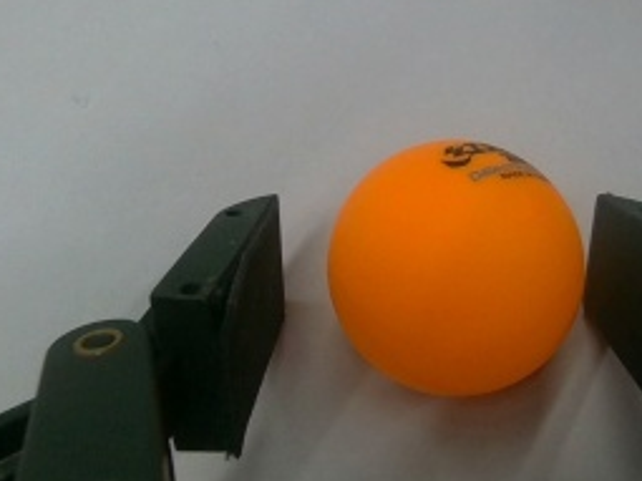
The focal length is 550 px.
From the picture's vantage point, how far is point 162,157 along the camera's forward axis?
0.13 meters

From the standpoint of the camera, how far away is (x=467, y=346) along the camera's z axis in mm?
72

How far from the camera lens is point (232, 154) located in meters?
0.13

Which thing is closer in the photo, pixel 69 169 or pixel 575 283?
pixel 575 283

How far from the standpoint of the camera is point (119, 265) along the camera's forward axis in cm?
11.7

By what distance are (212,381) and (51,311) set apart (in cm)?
6.1

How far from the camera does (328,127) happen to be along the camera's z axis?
0.419 feet

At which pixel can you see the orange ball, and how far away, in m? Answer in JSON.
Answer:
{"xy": [456, 268], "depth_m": 0.070}

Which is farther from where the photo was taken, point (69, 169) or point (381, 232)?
point (69, 169)

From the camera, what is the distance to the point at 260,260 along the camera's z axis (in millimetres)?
81

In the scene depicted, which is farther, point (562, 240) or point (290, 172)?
point (290, 172)

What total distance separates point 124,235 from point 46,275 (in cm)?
1.7

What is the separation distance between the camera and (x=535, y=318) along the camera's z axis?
7.1cm

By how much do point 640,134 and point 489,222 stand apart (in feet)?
0.24

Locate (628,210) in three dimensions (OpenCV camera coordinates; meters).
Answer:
(0.047, -0.005, 0.080)

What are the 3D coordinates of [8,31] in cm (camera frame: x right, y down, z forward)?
(-8.3, -5.6, 15.3)

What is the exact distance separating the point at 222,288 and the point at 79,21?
11.9 centimetres

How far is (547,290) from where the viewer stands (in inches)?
2.79
